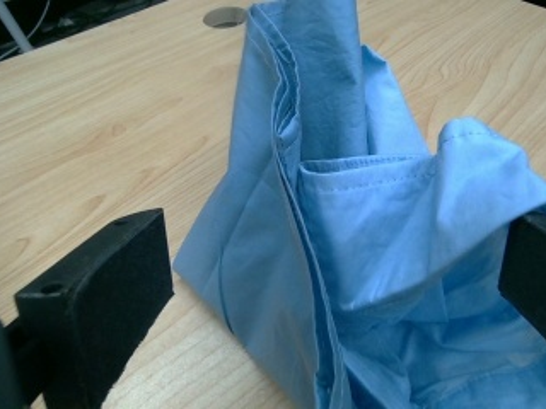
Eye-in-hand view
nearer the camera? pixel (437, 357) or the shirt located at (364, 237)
the shirt located at (364, 237)
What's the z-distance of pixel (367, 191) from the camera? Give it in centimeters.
10.9 cm
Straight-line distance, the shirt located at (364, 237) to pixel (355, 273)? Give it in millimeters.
11 mm
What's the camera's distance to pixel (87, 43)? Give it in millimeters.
390 mm
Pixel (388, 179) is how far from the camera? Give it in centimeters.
10.8 cm
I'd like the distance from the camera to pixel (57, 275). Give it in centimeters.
6.6 cm
